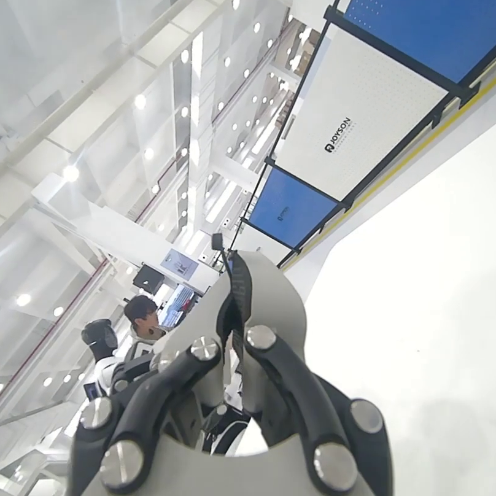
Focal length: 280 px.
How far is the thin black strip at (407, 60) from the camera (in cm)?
160.1
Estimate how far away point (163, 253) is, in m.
3.72
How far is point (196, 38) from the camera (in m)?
4.03
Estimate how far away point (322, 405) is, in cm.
6.7
